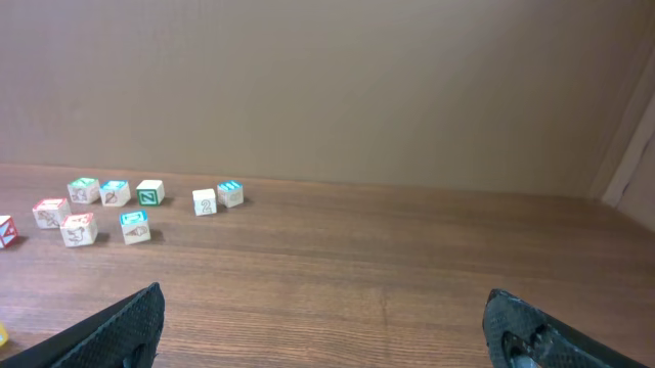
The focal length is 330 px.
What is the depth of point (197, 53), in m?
0.556
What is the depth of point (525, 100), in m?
0.582
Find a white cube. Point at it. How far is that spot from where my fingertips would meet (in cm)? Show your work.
Where the fingertips would meet: pixel (323, 304), depth ≈ 9.5 cm
White cube: pixel (51, 210), depth ≈ 44.0 cm
Forward = object depth - fingertip depth = 44.0 - 9.5 = 34.5 cm
Right of the fingertips ≈ -36.5 cm
Down from the fingertips ≈ 0.1 cm
Straight-line distance = sqrt(forward^2 + right^2 + down^2) = sqrt(34.5^2 + (-36.5)^2 + 0.1^2) = 50.2 cm
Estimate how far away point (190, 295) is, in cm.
35.3
